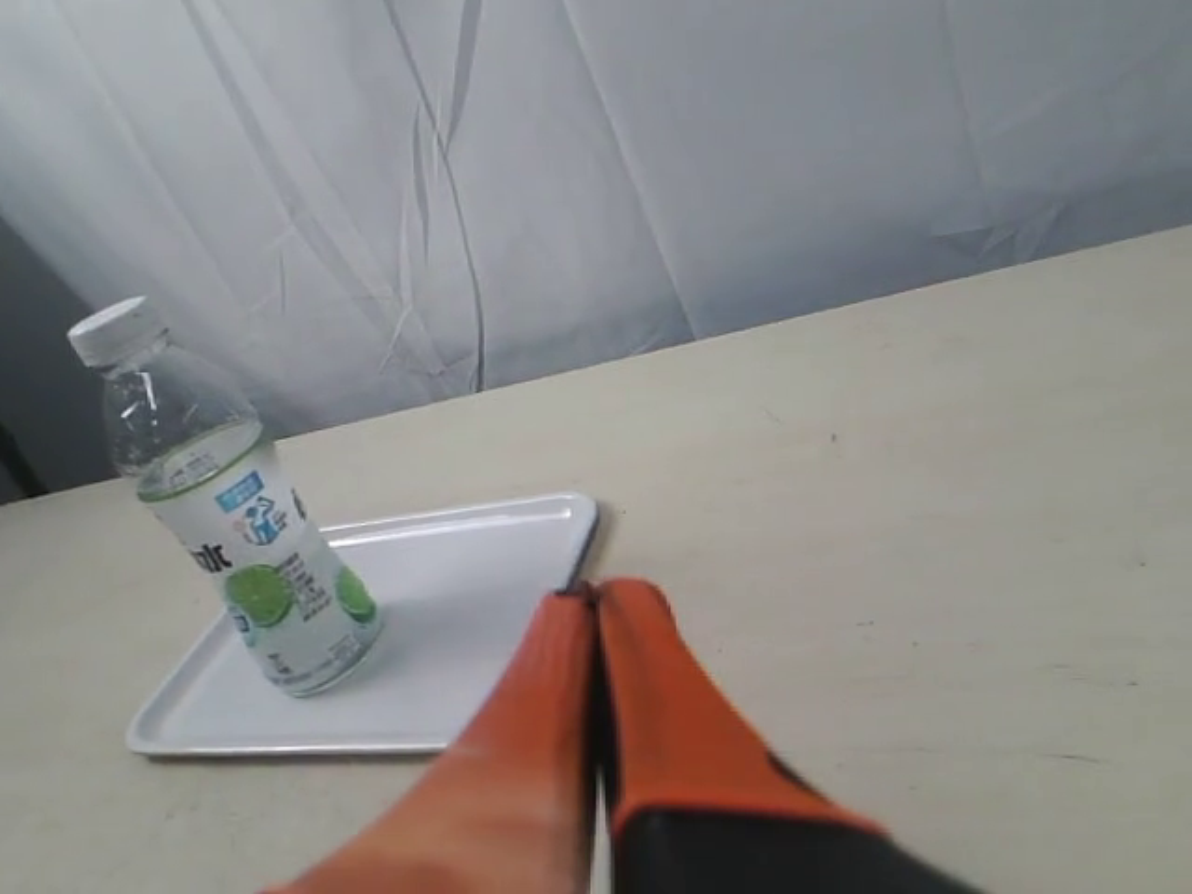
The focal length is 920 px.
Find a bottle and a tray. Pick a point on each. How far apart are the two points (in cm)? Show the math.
Bottle: pixel (233, 535), depth ≈ 46.7 cm
Tray: pixel (464, 608), depth ≈ 53.4 cm
Gap in the image plane ≈ 11.9 cm
Depth gap = 53.4 − 46.7 = 6.7 cm
Distance = √(gap in the image plane² + depth gap²) = √(11.9² + 6.7²) = 13.7 cm
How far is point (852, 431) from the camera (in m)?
0.541
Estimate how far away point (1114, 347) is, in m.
0.518
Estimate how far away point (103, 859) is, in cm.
47.1
